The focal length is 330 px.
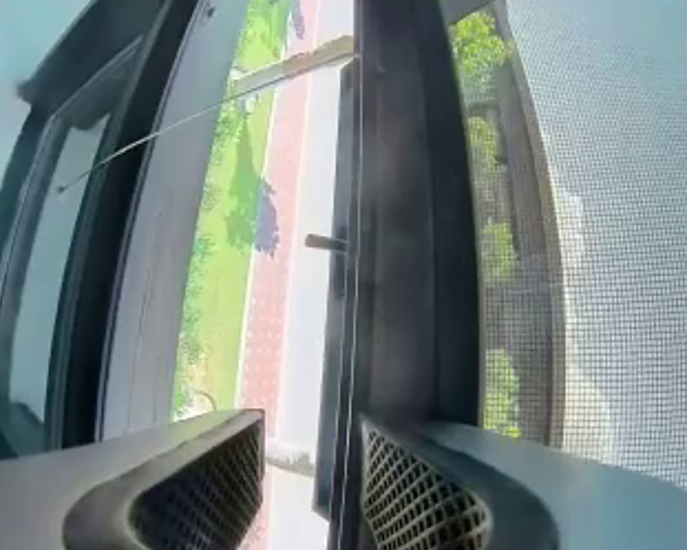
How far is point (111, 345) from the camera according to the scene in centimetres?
22.1

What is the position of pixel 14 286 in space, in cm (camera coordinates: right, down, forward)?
(-86.2, 4.7, 65.3)

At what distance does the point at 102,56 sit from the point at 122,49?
2.65 inches

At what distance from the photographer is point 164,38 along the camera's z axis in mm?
256

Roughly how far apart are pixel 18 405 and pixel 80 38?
914 mm

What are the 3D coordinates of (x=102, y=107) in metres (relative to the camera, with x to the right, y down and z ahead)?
(-0.645, -0.447, 0.705)

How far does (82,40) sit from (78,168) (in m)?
0.36

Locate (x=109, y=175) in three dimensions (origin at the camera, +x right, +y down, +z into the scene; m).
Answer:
(-0.189, -0.079, 0.227)

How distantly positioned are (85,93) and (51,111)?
0.19 meters

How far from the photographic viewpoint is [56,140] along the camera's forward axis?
28.76 inches

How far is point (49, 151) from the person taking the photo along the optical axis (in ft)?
2.36

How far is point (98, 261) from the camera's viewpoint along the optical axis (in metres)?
0.22

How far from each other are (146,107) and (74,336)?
0.665 ft

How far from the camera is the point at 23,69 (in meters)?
0.56

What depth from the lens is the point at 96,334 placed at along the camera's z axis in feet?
0.71

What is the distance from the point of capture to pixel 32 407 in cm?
61.4

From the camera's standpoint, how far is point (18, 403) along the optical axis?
62.2 centimetres
